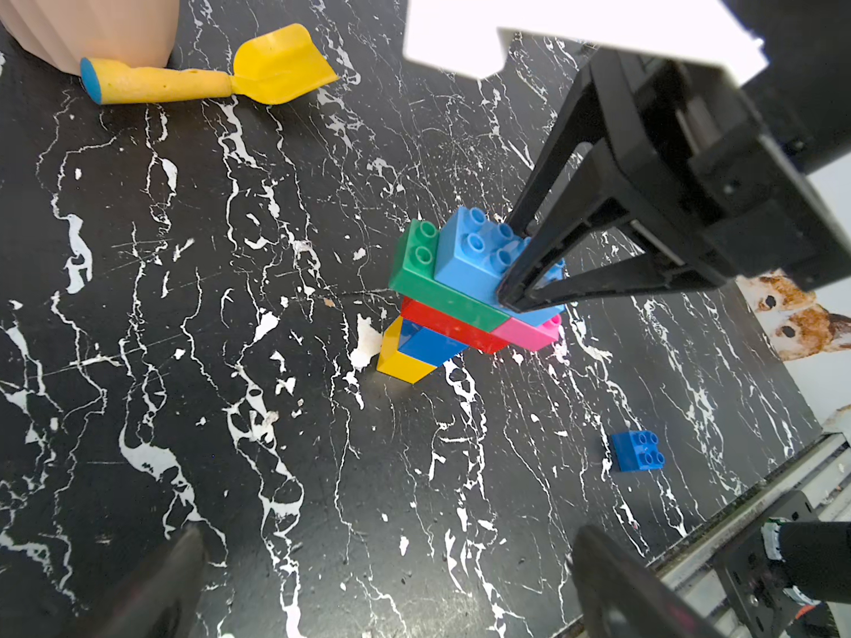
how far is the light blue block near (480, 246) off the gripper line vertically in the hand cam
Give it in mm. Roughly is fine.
up: 42 mm
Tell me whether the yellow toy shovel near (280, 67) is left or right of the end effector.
left
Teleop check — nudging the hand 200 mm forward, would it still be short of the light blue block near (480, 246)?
no
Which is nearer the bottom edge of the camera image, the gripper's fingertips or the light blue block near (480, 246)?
the gripper's fingertips
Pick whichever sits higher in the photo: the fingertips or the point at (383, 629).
the fingertips
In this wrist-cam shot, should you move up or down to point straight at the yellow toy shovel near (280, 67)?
up
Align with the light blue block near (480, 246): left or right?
right
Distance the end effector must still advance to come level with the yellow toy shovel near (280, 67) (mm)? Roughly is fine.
350 mm
